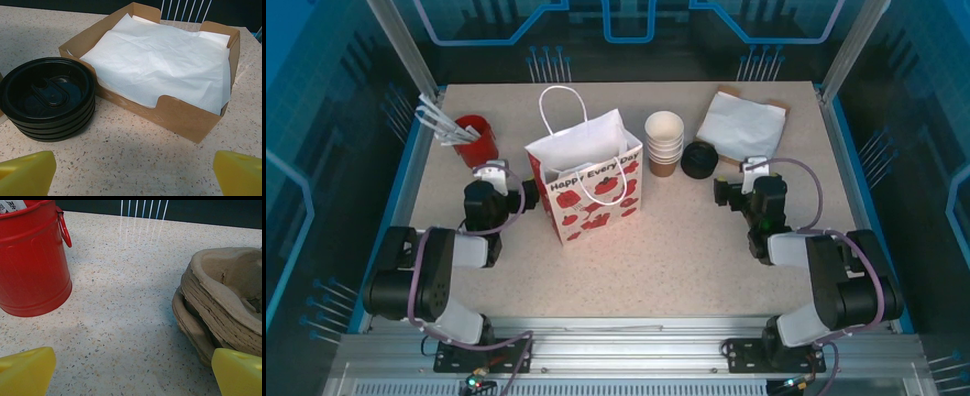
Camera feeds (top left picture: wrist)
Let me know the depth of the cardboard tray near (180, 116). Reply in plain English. 0.171m from the camera.
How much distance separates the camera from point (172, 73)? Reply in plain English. Depth: 0.221m.
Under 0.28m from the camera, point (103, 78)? yes
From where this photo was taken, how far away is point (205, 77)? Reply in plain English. Around 0.215m.
